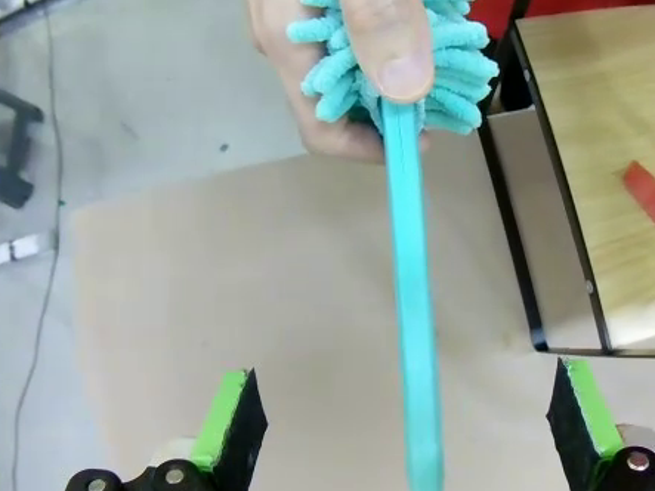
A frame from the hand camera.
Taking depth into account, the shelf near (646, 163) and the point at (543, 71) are 8 centimeters apart.
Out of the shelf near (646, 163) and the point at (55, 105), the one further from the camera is the point at (55, 105).
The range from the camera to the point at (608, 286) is 25 centimeters.
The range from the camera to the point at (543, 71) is 28 centimeters.
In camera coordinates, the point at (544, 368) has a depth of 40 centimeters.
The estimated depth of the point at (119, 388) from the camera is 44 centimeters.
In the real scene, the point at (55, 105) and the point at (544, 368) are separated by 169 centimeters, point to point.
